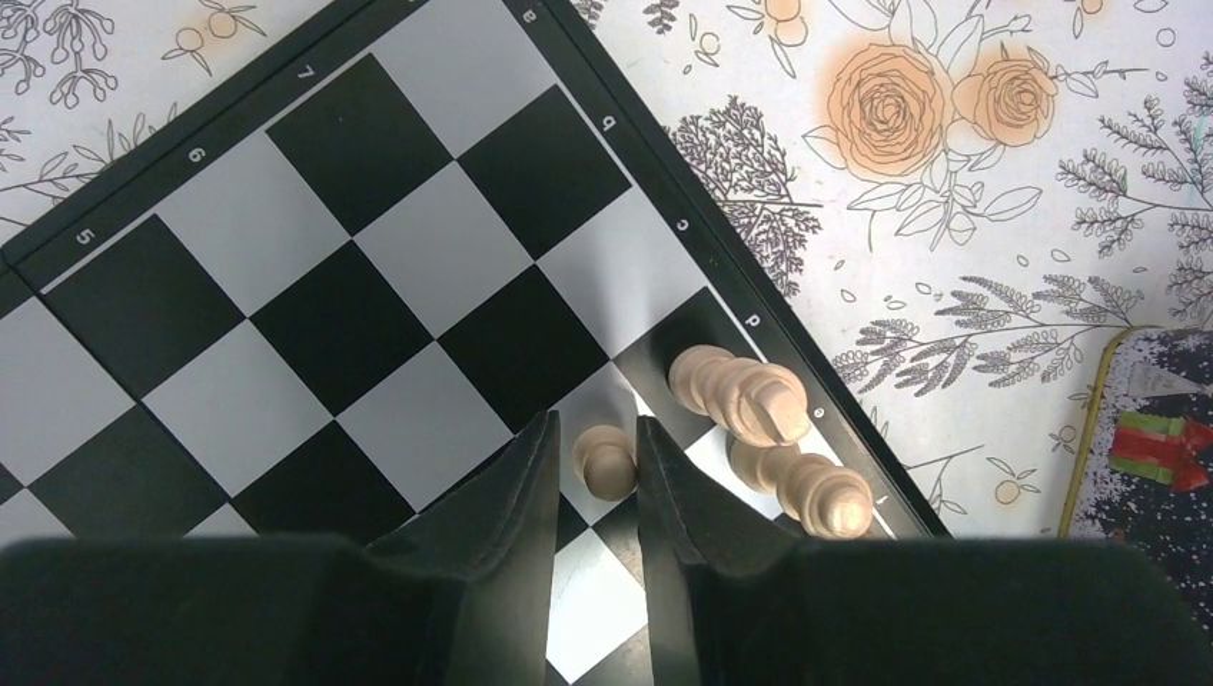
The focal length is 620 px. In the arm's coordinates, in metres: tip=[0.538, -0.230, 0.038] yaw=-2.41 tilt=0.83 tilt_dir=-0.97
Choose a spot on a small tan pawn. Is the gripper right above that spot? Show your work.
Small tan pawn: pixel (604, 456)
Spot straight below the gripper: (598, 424)
Gap right in the picture ≈ 0.000 m
Gap up in the picture ≈ -0.006 m
Picture right, in the arm's axes = (cos(yaw), sin(yaw)) = (cos(-2.41), sin(-2.41)) = (-0.744, -0.668)
Picture up, in the arm's axes = (-sin(yaw), cos(yaw)) = (0.668, -0.744)
Move = gap right · picture right + gap up · picture up = 0.000 · (-0.744, -0.668) + (-0.006) · (0.668, -0.744) = (-0.004, 0.004) m
Target = tip + move = (0.538, -0.230) + (-0.004, 0.004) = (0.534, -0.226) m
Length of the move = √((-0.004)² + 0.004²) = 0.006 m
Lined up (within 0.02 m)? 0.006 < 0.02, so yes
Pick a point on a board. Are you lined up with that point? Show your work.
Board: pixel (411, 250)
Spot straight below the gripper: (598, 424)
Gap right in the picture ≈ -0.045 m
Gap up in the picture ≈ 0.042 m
Picture right, in the arm's axes = (cos(yaw), sin(yaw)) = (cos(-2.41), sin(-2.41)) = (-0.744, -0.668)
Picture up, in the arm's axes = (-sin(yaw), cos(yaw)) = (0.668, -0.744)
Move = gap right · picture right + gap up · picture up = -0.045 · (-0.744, -0.668) + 0.042 · (0.668, -0.744) = (0.062, -0.001) m
Target = tip + move = (0.538, -0.230) + (0.062, -0.001) = (0.600, -0.231) m
Length of the move = √(0.062² + (-0.001)²) = 0.062 m
Lined up (within 0.02 m)? 0.062 ≥ 0.02, so no
